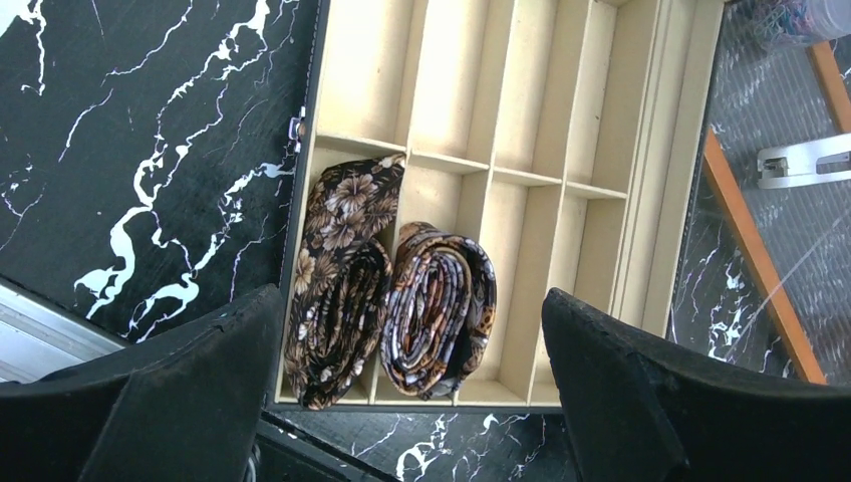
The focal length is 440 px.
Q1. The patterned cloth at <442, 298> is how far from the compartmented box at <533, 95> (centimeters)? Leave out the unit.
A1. 17.7

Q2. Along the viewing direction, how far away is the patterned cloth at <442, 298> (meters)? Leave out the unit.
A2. 0.257

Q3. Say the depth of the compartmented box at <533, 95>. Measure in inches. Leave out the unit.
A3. 12.9

